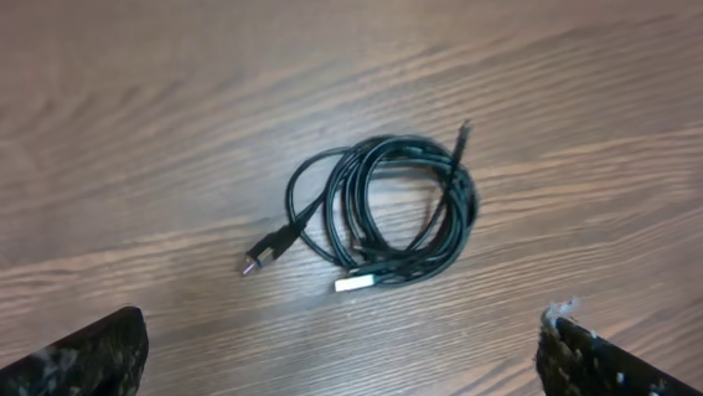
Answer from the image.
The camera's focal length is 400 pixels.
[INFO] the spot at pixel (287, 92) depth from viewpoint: 13.3 in.
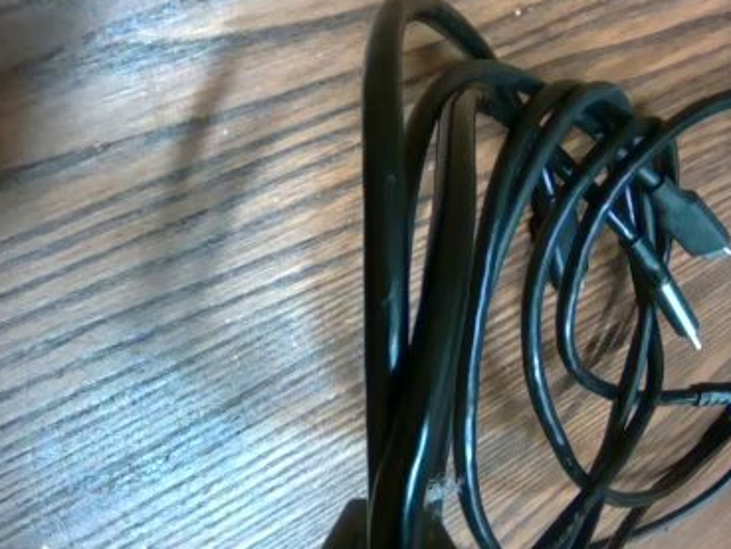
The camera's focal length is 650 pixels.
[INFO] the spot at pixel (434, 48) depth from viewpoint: 5.3 in.
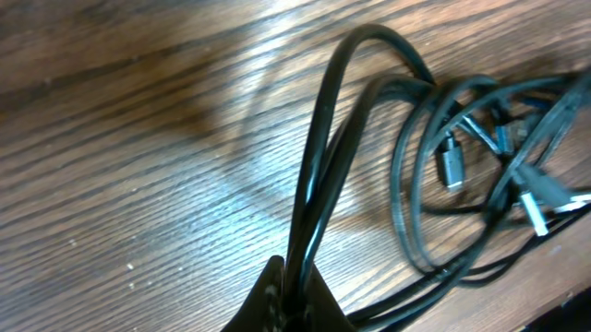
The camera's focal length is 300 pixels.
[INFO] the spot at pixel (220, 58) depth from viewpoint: 3.8 in.
